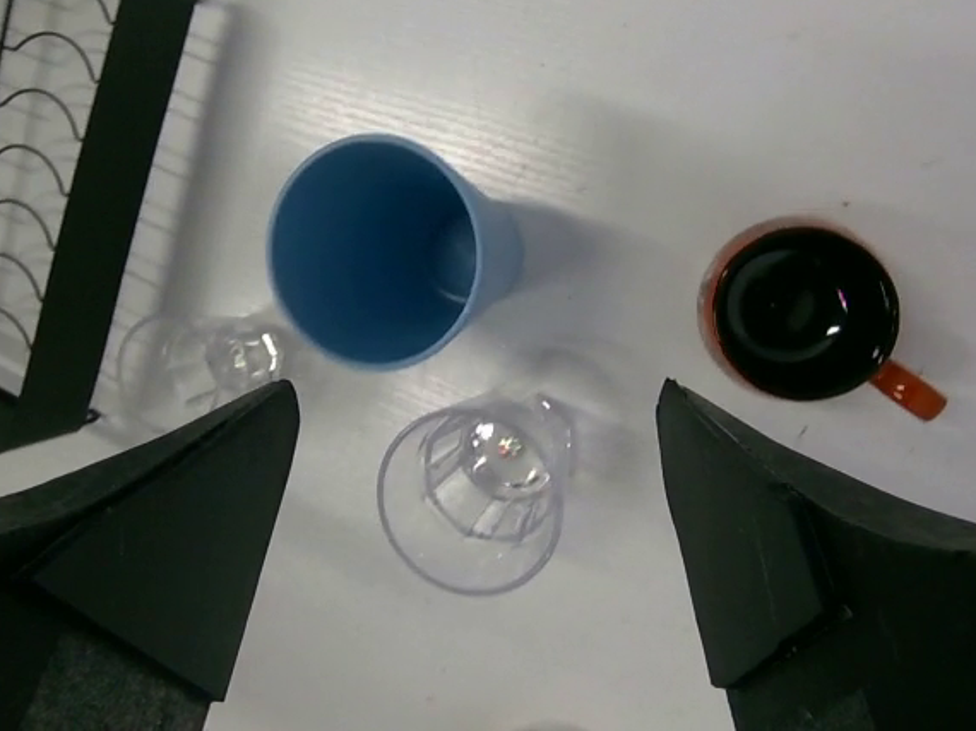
<question>how far forward must the claw go to be level with the blue tumbler located at column 391, row 252</question>
<answer>15.9 cm.</answer>
<question>Is the dark orange cup located at column 798, row 303 left or right of the gripper, and by how much?</question>
<answer>14.6 cm right.</answer>
<question>Is the dish rack located at column 60, row 33 right of the gripper or left of it?</question>
<answer>Left.</answer>
<question>Is the blue tumbler located at column 391, row 252 right of the gripper or left of it?</question>
<answer>Left.</answer>
